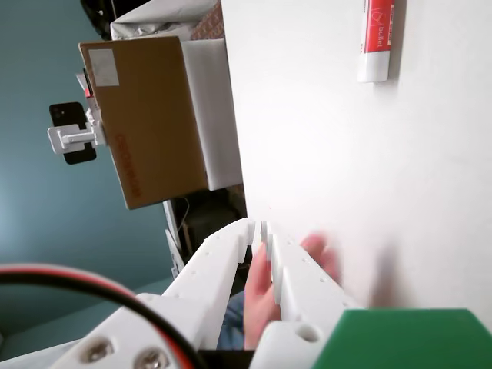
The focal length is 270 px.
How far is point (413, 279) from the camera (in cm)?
20.2
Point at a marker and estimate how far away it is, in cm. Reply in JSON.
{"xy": [378, 11], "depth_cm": 16.1}
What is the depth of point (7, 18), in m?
2.51
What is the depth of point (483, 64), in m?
0.13
